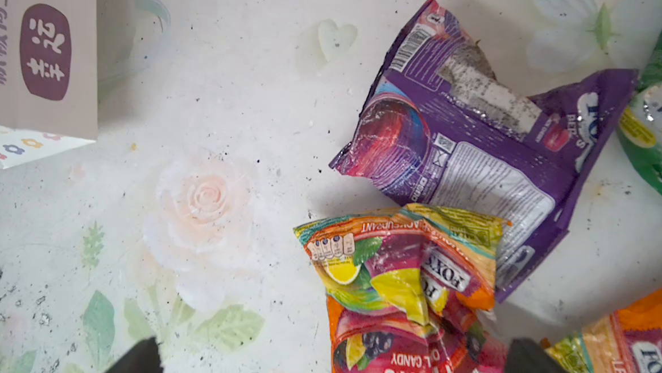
How much approach distance remains between the fingertips and the purple packet?
around 13.6 centimeters

Compared with the jaws, is the purple packet on the left or the right?
right

